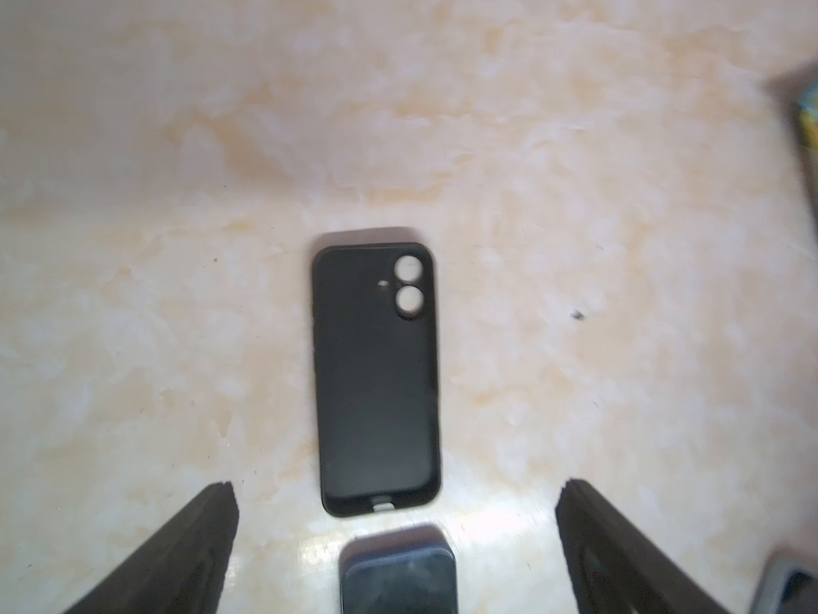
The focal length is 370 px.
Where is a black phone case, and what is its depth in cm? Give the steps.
Position in the image: (375, 348)
Endpoints: (315, 381), (437, 378)
Apparent size = sqrt((437 - 315)^2 + (381 - 378)^2) = 122 px
Physical size ≈ 7.6 cm
Distance from the camera = focal length * physical size / apparent size = 370 * 7.6 / 122 = 23.0 cm
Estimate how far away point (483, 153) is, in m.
0.249
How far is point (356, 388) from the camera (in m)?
0.225
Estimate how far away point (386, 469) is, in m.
0.230
